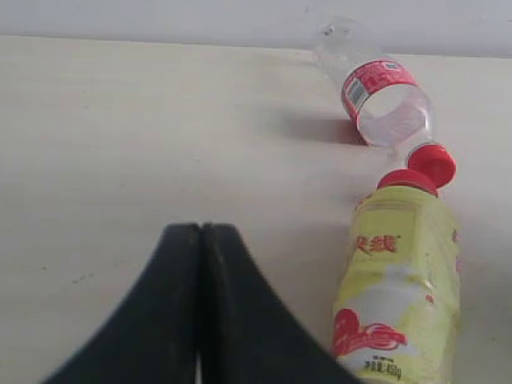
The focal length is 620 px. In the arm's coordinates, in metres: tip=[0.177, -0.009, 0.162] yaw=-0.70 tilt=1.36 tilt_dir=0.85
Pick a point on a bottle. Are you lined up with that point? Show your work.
Bottle: at (398, 294)
Spot straight below the gripper: below the picture
Offset right in the picture ≈ 0.110 m
Offset up in the picture ≈ 0.128 m
Picture right, in the arm's axes = (cos(yaw), sin(yaw)) = (cos(-0.70), sin(-0.70)) = (0.765, -0.644)
Picture up, in the arm's axes = (-sin(yaw), cos(yaw)) = (0.644, 0.765)
Move = offset right × picture right + offset up × picture up = 0.110 × (0.765, -0.644) + 0.128 × (0.644, 0.765) = (0.167, 0.027) m
New position = tip + move = (0.177, -0.009) + (0.167, 0.027) = (0.344, 0.018) m
Length of the move = √(0.167² + 0.027²) = 0.169 m
Lined up (within 0.02 m)? 0.169 ≥ 0.02, so no
